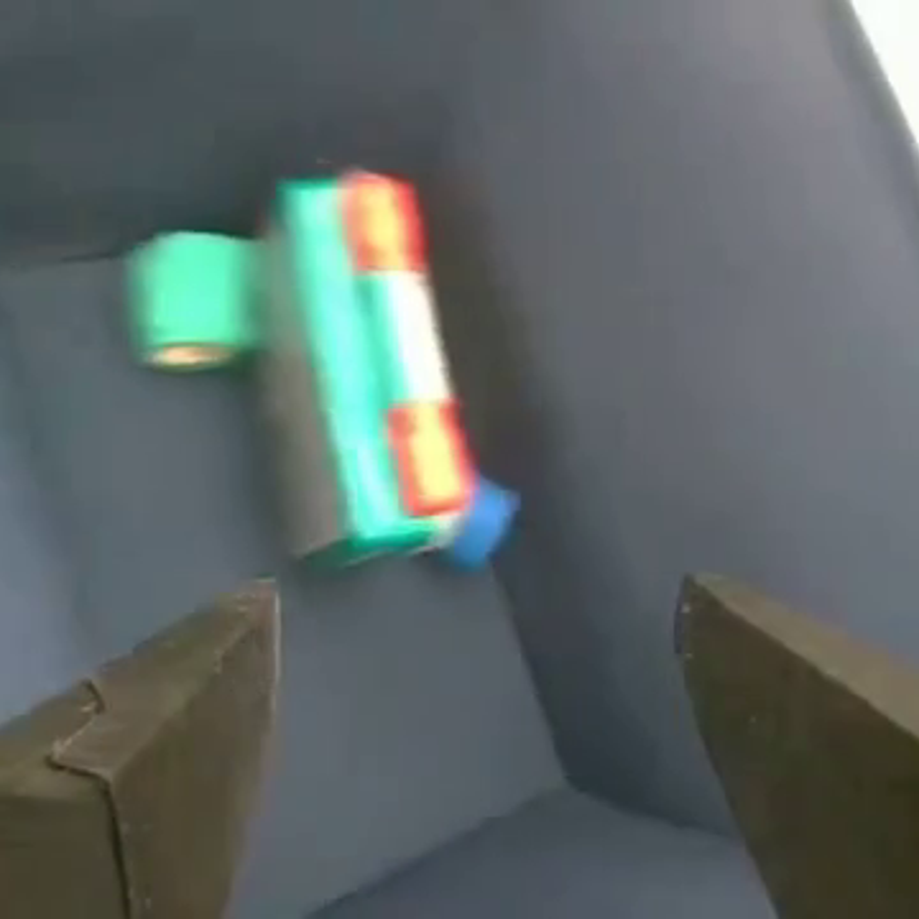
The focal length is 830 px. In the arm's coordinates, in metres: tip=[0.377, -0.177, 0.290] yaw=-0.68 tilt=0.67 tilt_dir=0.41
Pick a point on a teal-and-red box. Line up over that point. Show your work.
Teal-and-red box: at (358, 358)
Spot straight below the gripper: (203, 639)
Gap right in the picture ≈ 0.036 m
Gap up in the picture ≈ 0.100 m
Picture right, in the arm's axes = (cos(yaw), sin(yaw)) = (cos(-0.68), sin(-0.68)) = (0.778, -0.629)
Picture up, in the arm's axes = (-sin(yaw), cos(yaw)) = (0.629, 0.778)
Move = gap right · picture right + gap up · picture up = 0.036 · (0.778, -0.629) + 0.100 · (0.629, 0.778) = (0.091, 0.055) m
Goal = tip + move = (0.377, -0.177) + (0.091, 0.055) = (0.468, -0.122) m
Length of the move = √(0.091² + 0.055²) = 0.106 m
Lined up before moving (within 0.02 m)? 0.106 ≥ 0.02, so no
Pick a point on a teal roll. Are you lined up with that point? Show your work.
Teal roll: at (187, 292)
Spot straight below the gripper: (203, 639)
Gap right in the picture ≈ -0.021 m
Gap up in the picture ≈ 0.154 m
Picture right, in the arm's axes = (cos(yaw), sin(yaw)) = (cos(-0.68), sin(-0.68)) = (0.778, -0.629)
Picture up, in the arm's axes = (-sin(yaw), cos(yaw)) = (0.629, 0.778)
Move = gap right · picture right + gap up · picture up = -0.021 · (0.778, -0.629) + 0.154 · (0.629, 0.778) = (0.081, 0.133) m
Goal = tip + move = (0.377, -0.177) + (0.081, 0.133) = (0.458, -0.044) m
Length of the move = √(0.081² + 0.133²) = 0.156 m
Lined up (within 0.02 m)? 0.156 ≥ 0.02, so no
